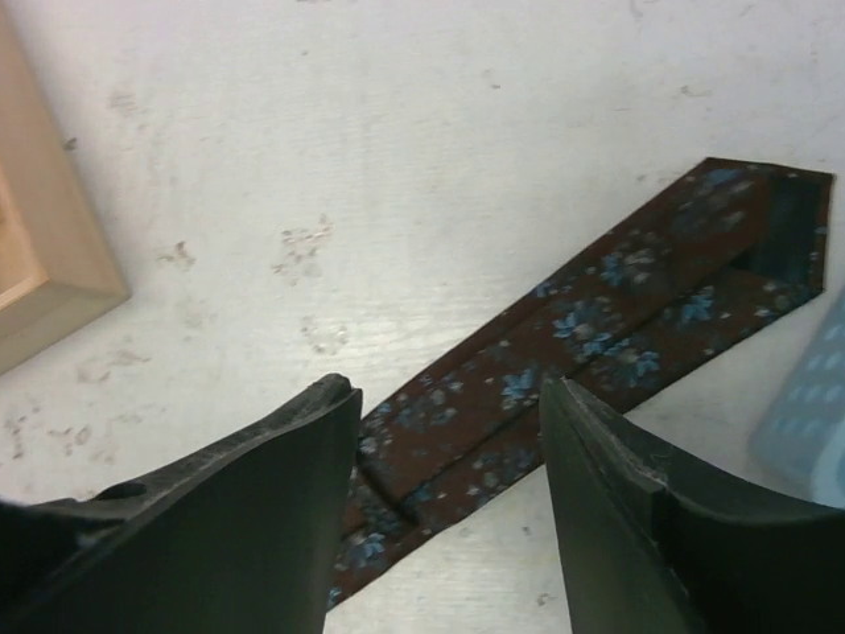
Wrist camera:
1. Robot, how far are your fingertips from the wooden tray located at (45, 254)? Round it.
The distance from the fingertips to the wooden tray located at (45, 254) is 9 in.
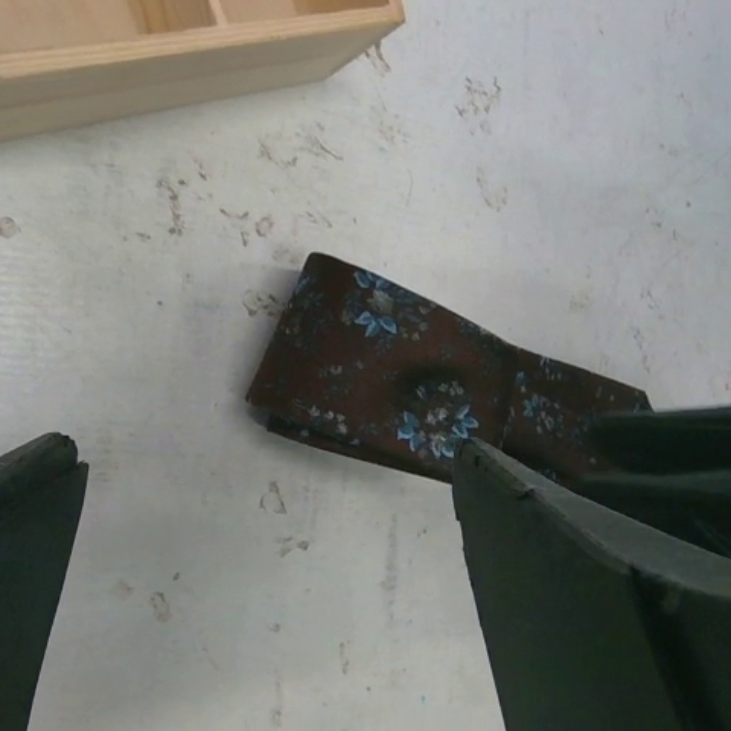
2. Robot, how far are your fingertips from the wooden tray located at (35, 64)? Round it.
The distance from the fingertips to the wooden tray located at (35, 64) is 5 in.
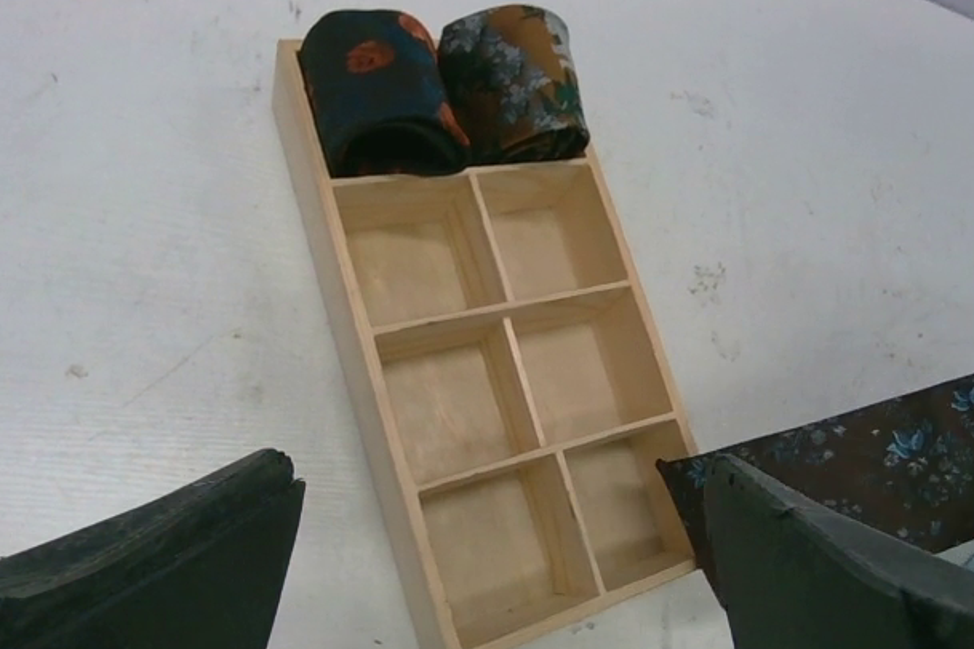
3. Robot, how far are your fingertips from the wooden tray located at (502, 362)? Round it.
The distance from the fingertips to the wooden tray located at (502, 362) is 9 in.
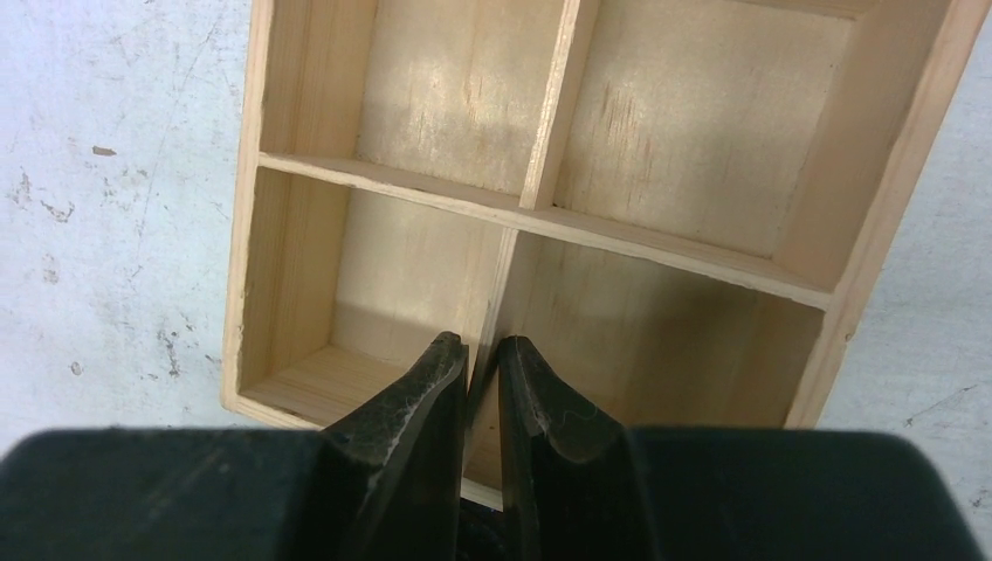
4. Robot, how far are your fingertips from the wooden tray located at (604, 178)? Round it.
The distance from the fingertips to the wooden tray located at (604, 178) is 3 in.
